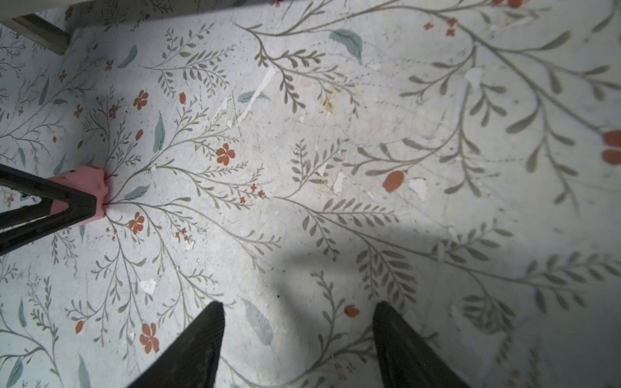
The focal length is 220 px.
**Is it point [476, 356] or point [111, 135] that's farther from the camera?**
Point [111, 135]

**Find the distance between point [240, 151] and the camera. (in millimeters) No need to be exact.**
About 137 millimeters

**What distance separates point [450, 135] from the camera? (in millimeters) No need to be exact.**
About 97 millimeters

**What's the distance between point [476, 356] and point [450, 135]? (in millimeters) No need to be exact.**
About 83 millimeters

